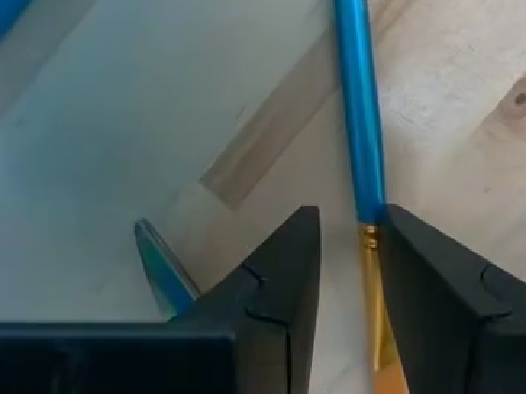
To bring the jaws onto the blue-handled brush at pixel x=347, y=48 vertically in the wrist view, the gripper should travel 39 mm up.
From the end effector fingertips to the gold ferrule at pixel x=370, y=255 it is 11 mm.
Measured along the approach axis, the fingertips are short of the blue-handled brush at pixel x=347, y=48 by 9 mm.
